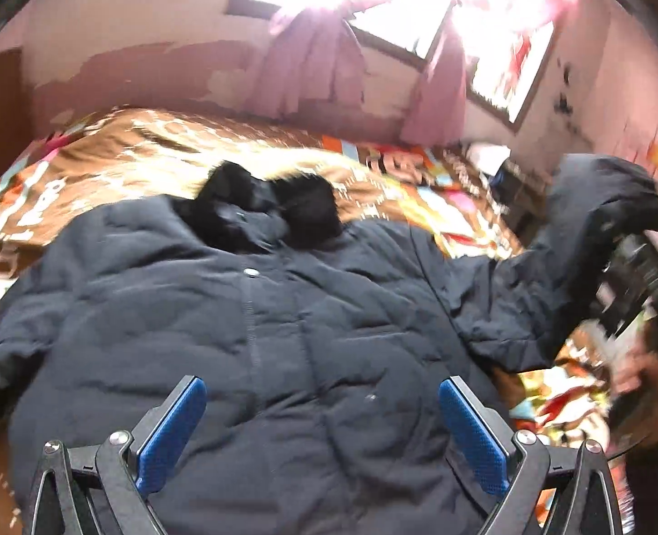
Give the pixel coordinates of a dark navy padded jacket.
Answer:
(282, 346)

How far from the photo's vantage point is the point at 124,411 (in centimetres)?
14.7

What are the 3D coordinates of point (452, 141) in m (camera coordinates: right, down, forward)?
(0.631, -0.663, 1.241)

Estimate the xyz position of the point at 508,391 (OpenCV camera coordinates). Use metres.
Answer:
(0.262, 0.172, 0.313)

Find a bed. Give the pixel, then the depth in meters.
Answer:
(155, 159), 0.433 meters

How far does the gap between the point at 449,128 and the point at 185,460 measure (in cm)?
150.6

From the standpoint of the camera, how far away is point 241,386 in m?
0.214

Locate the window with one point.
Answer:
(418,32)

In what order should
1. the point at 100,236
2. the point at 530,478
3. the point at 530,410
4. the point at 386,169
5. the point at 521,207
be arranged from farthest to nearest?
the point at 521,207, the point at 386,169, the point at 530,410, the point at 100,236, the point at 530,478

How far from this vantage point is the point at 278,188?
0.439m

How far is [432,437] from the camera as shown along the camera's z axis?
227 mm

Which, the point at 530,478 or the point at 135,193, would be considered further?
the point at 135,193

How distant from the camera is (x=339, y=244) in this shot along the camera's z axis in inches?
16.05

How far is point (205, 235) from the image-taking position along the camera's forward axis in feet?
1.082

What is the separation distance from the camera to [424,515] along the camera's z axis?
16.0 cm

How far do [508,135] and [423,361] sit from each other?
1.801 metres

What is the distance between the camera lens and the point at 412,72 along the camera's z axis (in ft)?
3.294

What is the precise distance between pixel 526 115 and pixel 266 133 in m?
1.685

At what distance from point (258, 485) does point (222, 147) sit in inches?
27.92

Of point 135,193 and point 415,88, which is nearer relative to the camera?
point 135,193
